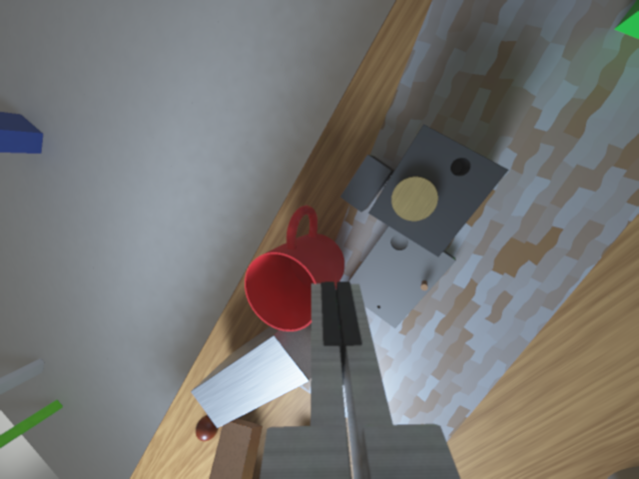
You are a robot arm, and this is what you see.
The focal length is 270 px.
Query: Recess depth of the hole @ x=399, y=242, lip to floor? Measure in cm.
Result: About 0.5 cm
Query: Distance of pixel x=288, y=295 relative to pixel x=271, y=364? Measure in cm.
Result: About 8.3 cm
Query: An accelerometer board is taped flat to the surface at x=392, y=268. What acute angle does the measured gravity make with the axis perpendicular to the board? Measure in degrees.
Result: About 0°
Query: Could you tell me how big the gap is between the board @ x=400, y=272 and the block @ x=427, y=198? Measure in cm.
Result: About 0.4 cm
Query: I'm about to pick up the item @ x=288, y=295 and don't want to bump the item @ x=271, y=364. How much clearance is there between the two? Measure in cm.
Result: About 2.3 cm
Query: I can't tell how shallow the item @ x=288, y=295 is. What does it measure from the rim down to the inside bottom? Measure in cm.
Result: About 9.8 cm
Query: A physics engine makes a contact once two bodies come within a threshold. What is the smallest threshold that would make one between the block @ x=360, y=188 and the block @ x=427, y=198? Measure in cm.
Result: About 0.6 cm
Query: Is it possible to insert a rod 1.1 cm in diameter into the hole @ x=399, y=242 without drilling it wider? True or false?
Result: True
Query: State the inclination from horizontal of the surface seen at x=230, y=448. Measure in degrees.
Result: About 40°
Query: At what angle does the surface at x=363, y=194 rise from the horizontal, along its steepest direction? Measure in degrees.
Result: About 0°
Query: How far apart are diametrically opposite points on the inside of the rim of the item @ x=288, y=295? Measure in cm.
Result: About 8.4 cm
